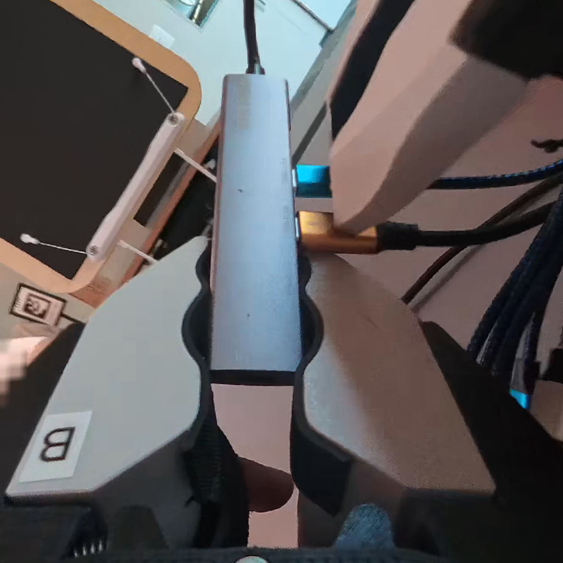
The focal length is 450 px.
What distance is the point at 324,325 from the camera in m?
0.100

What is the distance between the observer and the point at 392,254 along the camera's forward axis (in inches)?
11.28

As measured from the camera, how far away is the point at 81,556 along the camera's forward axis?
0.052m

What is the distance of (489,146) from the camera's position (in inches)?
10.34

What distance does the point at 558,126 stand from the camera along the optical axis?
0.226 meters

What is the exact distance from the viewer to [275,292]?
10.3cm

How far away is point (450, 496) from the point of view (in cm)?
6.5

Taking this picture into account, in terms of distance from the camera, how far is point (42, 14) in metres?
0.541

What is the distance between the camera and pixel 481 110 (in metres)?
0.074
